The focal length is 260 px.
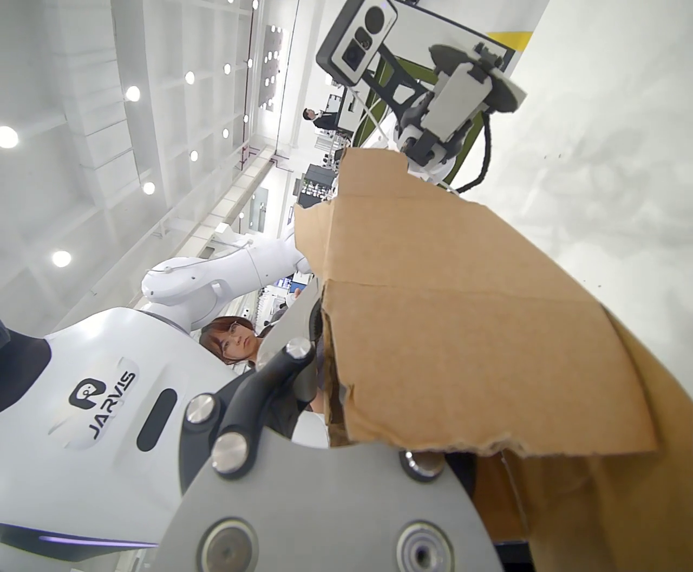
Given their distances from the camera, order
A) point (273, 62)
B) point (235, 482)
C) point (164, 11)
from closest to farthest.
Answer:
point (235, 482), point (164, 11), point (273, 62)

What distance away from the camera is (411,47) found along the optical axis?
1.21m

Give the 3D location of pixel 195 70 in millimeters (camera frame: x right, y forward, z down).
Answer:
(-2982, 5105, -4275)

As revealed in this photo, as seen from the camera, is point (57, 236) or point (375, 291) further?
point (57, 236)

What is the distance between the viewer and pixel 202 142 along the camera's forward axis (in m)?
6.00

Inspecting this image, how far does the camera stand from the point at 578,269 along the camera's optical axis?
249mm

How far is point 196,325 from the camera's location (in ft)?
1.64

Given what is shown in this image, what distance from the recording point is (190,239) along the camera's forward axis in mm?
5990

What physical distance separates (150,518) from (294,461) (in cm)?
35.5

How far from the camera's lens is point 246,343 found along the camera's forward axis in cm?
100.9

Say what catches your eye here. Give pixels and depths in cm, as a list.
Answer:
- carton (459, 336): 6.3 cm

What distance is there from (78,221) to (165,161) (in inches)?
81.09

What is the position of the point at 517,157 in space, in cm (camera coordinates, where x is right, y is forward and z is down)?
(26.8, 36.5, -17.4)

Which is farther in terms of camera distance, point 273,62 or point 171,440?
point 273,62

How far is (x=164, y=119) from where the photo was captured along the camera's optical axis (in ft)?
15.82

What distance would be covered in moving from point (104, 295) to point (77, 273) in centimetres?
54.3

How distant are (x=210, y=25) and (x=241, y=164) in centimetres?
311.5

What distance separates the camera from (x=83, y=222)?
3.93m
